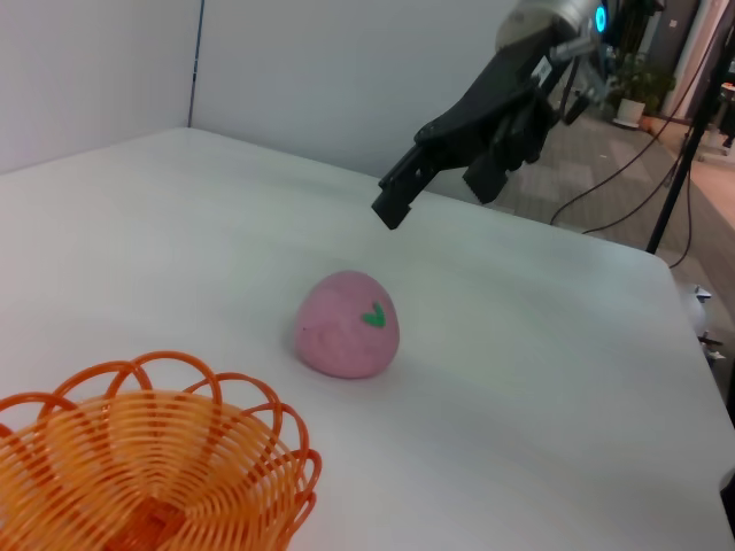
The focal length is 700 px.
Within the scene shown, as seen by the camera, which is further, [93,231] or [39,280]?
[93,231]

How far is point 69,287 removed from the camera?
1.377 feet

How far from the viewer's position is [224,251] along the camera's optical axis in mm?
513

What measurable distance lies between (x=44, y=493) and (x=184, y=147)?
0.527m

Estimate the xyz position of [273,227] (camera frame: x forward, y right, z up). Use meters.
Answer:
(0.577, -0.071, 0.042)

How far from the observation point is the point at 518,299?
1.780 ft

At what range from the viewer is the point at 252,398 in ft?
1.165

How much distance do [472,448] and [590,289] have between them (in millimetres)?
286

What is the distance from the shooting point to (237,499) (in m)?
0.278

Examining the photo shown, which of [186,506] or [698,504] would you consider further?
[698,504]

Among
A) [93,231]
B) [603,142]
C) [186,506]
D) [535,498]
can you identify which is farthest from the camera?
[603,142]

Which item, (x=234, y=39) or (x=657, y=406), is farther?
(x=234, y=39)

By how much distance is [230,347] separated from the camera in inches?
15.55

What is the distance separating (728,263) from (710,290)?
41.9 cm

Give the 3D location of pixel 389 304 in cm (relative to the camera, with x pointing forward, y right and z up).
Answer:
(40.3, 1.7, -1.5)

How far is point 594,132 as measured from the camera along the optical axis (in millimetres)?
4429

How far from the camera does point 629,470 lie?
364 mm

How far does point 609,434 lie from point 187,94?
589 mm

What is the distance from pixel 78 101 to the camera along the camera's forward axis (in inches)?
24.16

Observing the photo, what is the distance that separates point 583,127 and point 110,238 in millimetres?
4423

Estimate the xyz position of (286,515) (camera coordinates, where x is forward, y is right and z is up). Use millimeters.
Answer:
(245, -26, -83)

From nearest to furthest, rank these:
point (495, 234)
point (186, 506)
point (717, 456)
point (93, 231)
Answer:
point (186, 506) → point (717, 456) → point (93, 231) → point (495, 234)

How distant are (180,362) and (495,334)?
215 mm
